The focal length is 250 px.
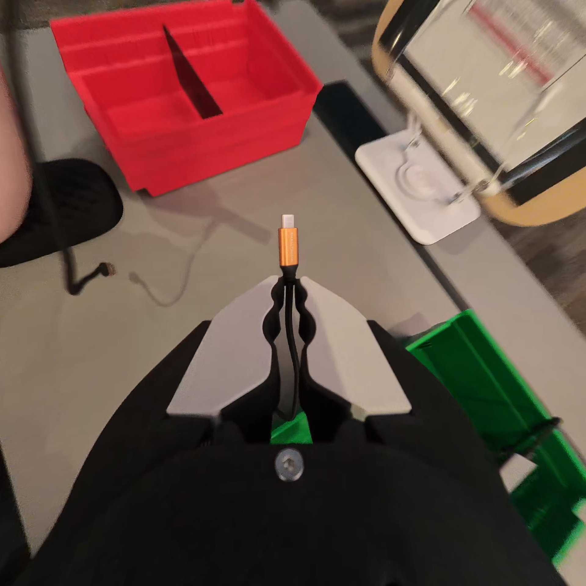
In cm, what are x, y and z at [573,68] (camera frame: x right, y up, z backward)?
(26.0, 20.9, -22.8)

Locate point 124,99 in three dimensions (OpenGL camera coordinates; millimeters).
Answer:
(-274, 314, -400)

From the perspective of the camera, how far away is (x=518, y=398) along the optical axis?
0.268 m

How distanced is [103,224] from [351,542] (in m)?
0.412

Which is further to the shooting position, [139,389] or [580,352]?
[580,352]

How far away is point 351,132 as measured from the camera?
477mm

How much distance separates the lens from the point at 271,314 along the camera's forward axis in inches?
3.96

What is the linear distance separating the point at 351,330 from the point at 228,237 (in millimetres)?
315

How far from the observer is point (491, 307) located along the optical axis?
1.334 feet

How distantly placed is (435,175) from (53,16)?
2.351 metres

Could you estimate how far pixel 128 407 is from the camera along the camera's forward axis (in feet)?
0.213

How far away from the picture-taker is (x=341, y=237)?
1.310ft

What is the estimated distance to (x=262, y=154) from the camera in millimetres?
409

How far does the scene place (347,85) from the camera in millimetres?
517

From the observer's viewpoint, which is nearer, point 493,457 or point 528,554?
point 528,554

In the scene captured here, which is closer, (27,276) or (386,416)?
(386,416)

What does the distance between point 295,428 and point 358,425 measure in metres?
0.272
